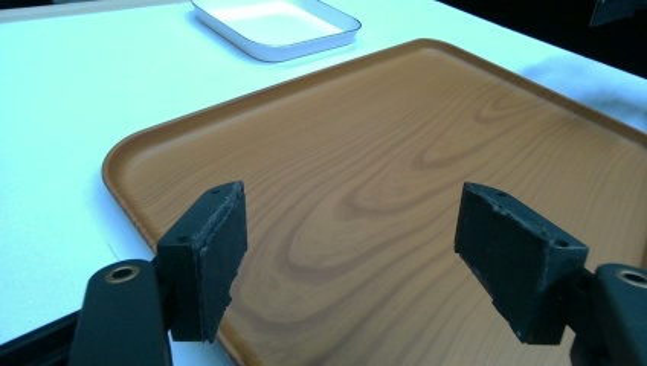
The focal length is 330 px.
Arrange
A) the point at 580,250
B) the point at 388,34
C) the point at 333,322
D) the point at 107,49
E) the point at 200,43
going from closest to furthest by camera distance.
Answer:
the point at 580,250 < the point at 333,322 < the point at 107,49 < the point at 200,43 < the point at 388,34

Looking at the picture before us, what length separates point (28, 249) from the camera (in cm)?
16.1

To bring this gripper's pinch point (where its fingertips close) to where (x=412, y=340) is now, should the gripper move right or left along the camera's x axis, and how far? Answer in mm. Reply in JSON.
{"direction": "right", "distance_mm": 31}

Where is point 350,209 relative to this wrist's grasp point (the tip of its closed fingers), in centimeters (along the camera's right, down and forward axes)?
(0.6, 0.9, 8.8)

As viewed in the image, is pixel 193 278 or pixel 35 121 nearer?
pixel 193 278

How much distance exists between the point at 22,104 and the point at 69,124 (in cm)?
4.2

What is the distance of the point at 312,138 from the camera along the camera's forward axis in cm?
24.5

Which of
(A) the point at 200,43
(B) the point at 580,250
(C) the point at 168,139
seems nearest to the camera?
(B) the point at 580,250

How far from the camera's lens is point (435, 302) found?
6.51 inches

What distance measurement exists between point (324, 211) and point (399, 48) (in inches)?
9.81

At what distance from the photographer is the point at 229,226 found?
8.2cm

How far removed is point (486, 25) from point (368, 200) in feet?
1.507

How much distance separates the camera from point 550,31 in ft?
1.799

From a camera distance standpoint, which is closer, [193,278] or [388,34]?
[193,278]

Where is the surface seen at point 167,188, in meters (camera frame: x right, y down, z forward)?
(-0.091, 0.003, 0.192)

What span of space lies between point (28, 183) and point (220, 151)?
0.353ft

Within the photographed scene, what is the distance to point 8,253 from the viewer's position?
0.521 ft

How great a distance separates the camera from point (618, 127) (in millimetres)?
311

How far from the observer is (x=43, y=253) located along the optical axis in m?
0.161

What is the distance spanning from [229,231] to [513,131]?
0.290 m

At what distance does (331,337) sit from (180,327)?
9.3 centimetres

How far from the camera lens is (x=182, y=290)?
0.066 metres

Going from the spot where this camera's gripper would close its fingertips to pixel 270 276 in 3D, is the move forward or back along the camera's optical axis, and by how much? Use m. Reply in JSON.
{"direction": "forward", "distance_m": 0.050}

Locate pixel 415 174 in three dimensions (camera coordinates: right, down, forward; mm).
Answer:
(65, -6, 233)

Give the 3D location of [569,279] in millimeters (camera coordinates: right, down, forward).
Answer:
(49, 19, 65)

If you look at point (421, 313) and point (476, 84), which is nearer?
point (421, 313)

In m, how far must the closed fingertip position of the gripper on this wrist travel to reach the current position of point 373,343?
0.074
